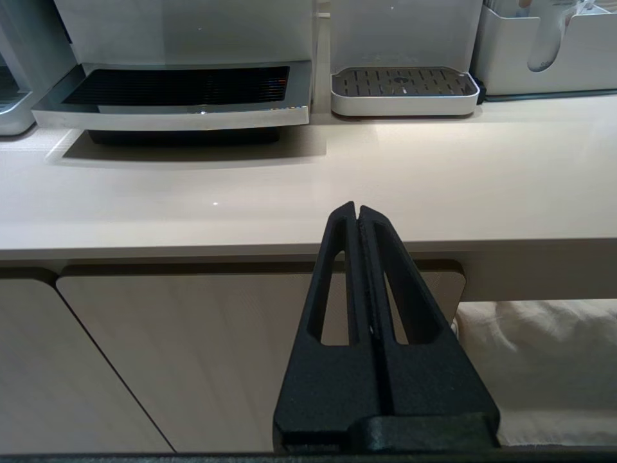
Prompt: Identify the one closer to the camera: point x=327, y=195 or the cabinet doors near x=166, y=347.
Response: point x=327, y=195

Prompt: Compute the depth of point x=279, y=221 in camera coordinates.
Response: 402 millimetres

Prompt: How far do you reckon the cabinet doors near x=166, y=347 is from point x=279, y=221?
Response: 219 millimetres

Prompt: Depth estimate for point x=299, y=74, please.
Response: 501 millimetres

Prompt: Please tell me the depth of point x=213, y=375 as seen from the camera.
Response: 539 millimetres

